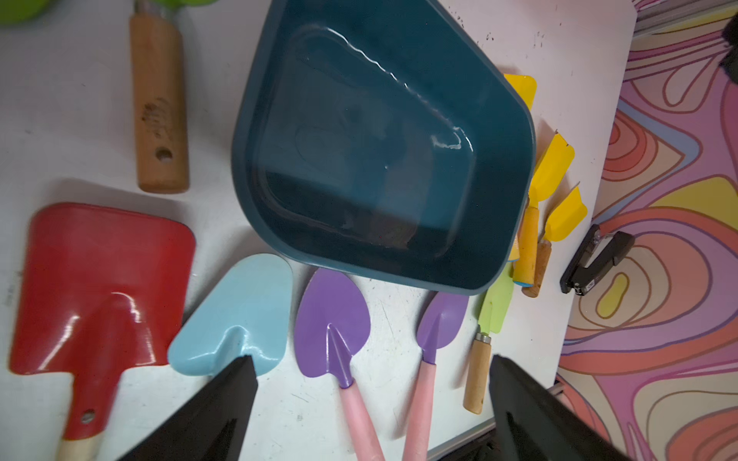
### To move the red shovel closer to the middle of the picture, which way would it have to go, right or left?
right

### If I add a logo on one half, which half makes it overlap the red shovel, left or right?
left

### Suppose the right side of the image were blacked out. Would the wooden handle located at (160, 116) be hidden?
no

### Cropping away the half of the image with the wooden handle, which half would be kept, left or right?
right

